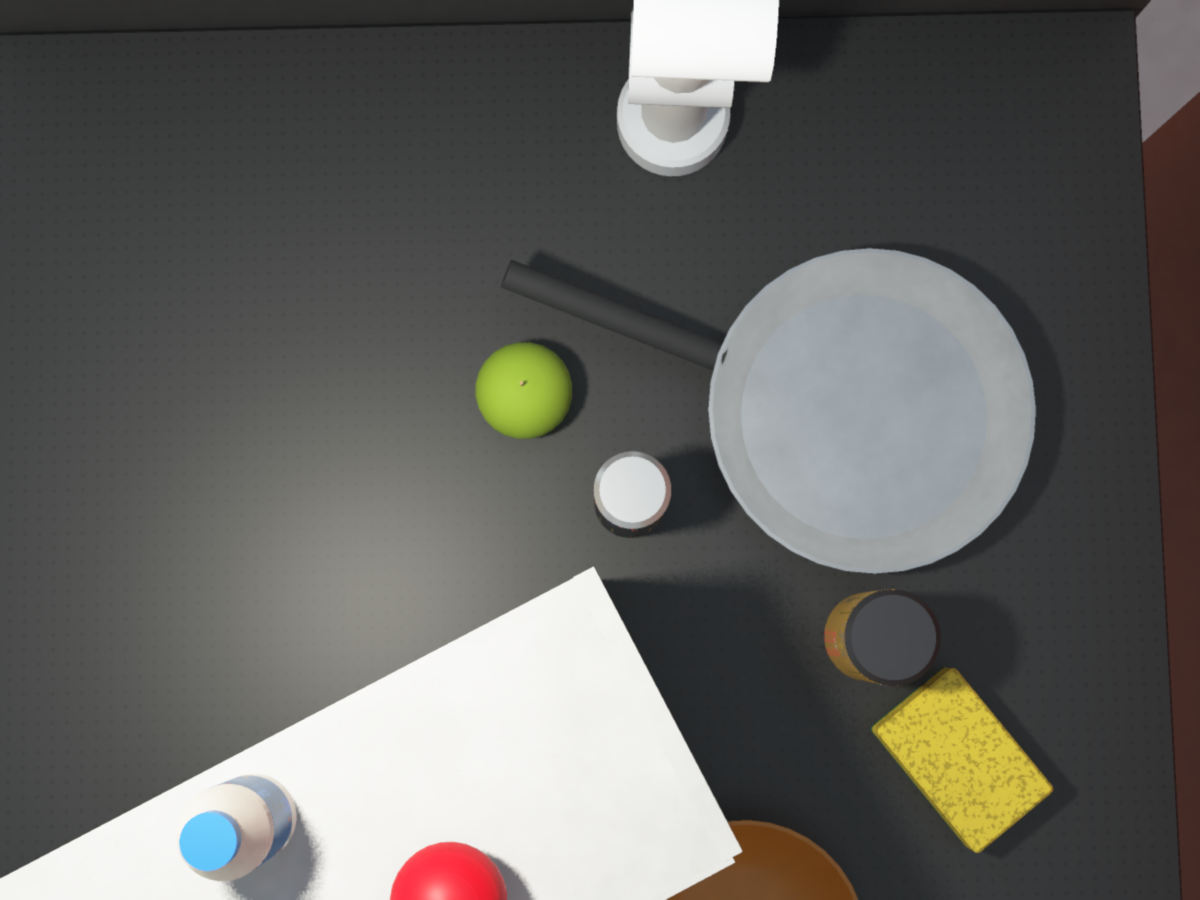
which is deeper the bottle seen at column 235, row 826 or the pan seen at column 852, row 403 the pan
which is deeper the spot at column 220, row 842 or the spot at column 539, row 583 the spot at column 539, row 583
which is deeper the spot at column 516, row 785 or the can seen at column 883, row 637 the can seen at column 883, row 637
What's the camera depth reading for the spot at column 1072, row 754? roughly 1.35 meters
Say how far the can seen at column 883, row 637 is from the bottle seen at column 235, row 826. roughly 0.48 meters
